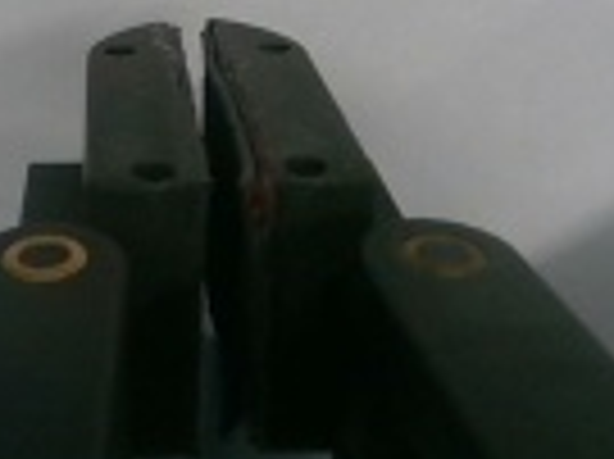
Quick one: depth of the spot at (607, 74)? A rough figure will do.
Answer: ~5 in
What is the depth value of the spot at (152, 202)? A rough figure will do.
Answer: ~3 in
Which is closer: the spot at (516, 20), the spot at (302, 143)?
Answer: The spot at (302, 143)
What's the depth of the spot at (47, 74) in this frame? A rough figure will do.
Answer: ~4 in
